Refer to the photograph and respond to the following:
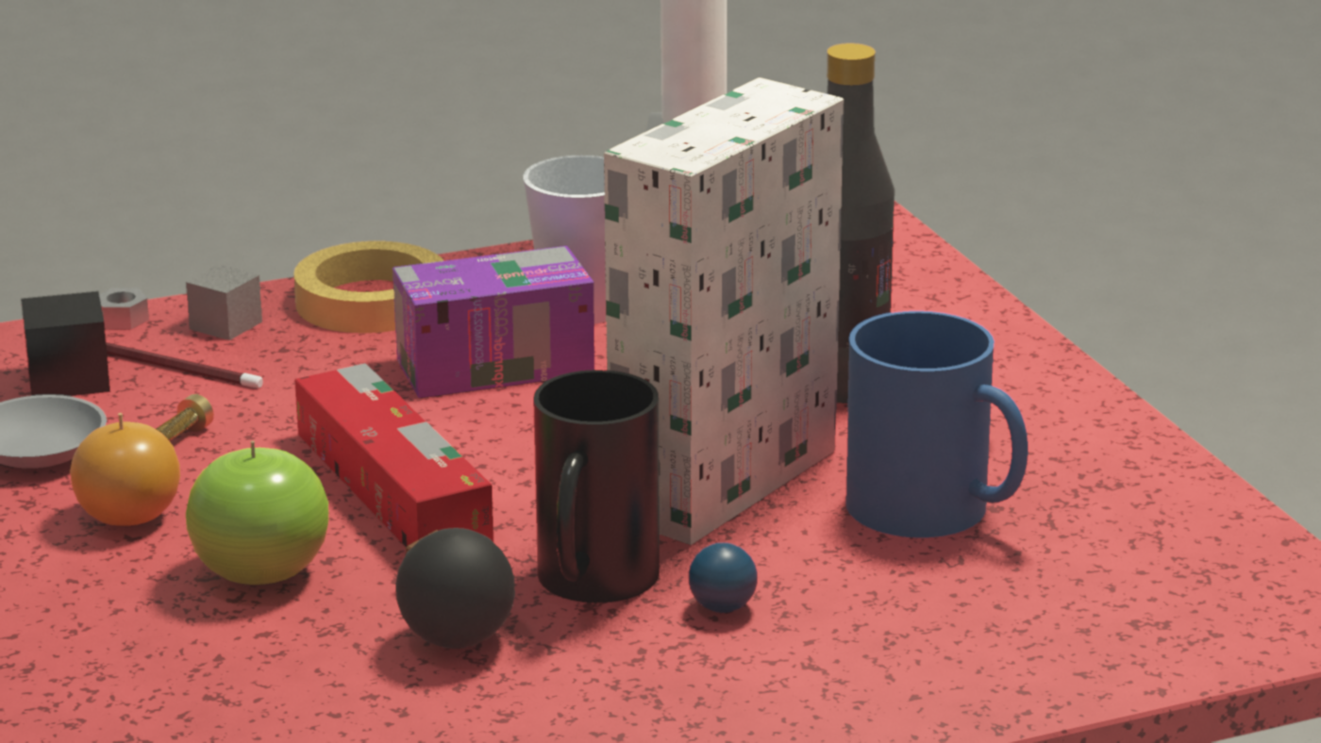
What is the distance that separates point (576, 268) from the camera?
2.025 meters

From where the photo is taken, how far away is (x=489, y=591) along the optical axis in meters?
1.680

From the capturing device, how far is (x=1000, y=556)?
180.6cm

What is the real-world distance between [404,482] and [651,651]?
19.8 centimetres

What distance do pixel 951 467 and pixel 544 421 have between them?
0.833 feet

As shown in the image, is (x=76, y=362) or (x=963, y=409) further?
(x=76, y=362)

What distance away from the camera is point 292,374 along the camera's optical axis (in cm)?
203.7

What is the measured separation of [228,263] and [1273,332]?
1.351 m

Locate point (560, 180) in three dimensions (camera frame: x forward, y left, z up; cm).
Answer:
(212.3, 7.0, 13.2)

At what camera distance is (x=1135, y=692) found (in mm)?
1667

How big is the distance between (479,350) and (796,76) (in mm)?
2730

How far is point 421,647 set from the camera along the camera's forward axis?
171.4 cm

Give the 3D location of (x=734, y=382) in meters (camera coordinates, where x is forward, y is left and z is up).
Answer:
(1.813, -0.044, -0.006)

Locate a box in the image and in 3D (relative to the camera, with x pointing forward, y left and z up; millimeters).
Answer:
[729,293], at (1783, -40, 45)

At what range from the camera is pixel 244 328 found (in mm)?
2098

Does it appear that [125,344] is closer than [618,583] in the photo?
No

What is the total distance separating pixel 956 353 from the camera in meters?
1.858
